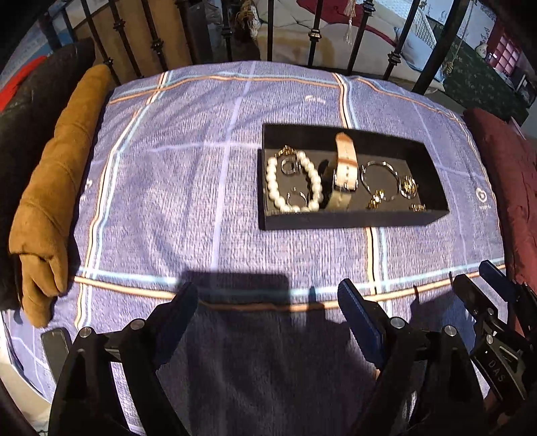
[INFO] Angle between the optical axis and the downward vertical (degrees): 21
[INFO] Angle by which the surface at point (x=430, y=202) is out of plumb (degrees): 4
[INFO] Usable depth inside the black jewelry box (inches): 1.4
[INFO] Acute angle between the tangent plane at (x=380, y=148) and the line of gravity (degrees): 0
